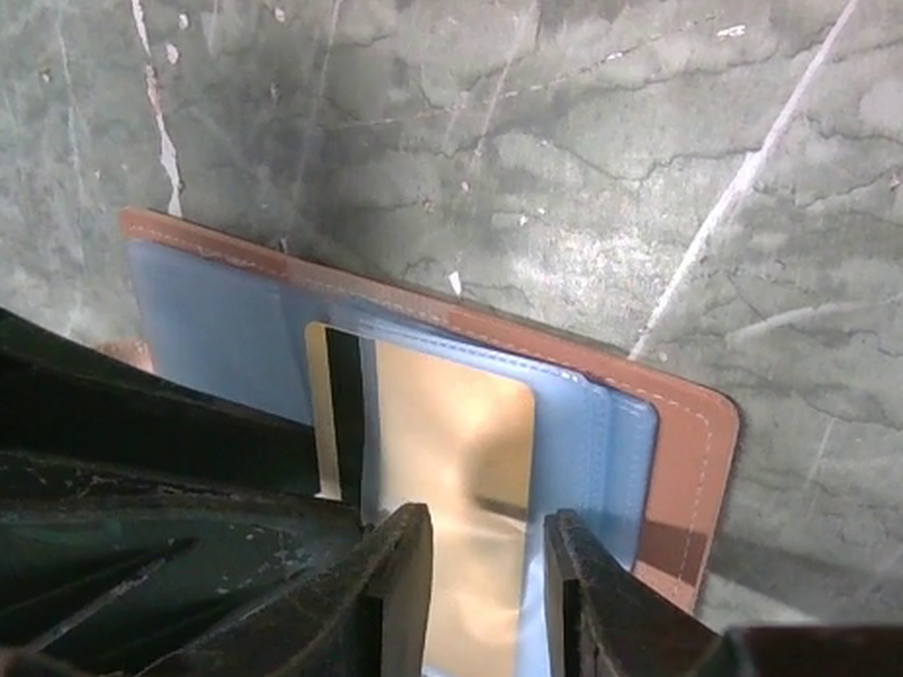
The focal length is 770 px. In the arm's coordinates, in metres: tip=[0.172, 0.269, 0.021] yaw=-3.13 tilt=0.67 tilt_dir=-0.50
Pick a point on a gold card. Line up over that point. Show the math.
Gold card: pixel (453, 432)
Where the gripper would land: (528, 490)
Gap right in the image: about -0.018 m
Gap up in the image: about 0.008 m
Image right, in the arm's axes = (cos(yaw), sin(yaw)) = (cos(-3.13), sin(-3.13)) = (-1.000, -0.012)
Image up, in the arm's axes = (-sin(yaw), cos(yaw)) = (0.012, -1.000)
Move = gap right * image right + gap up * image up = -0.018 * (-1.000, -0.012) + 0.008 * (0.012, -1.000) = (0.018, -0.008) m
New position = tip + move = (0.172, 0.269) + (0.018, -0.008) = (0.190, 0.261) m
Length of the move = sqrt(0.018^2 + (-0.008)^2) = 0.01970 m
Lined up before moving (within 0.02 m)? 0.01970 < 0.02, so yes
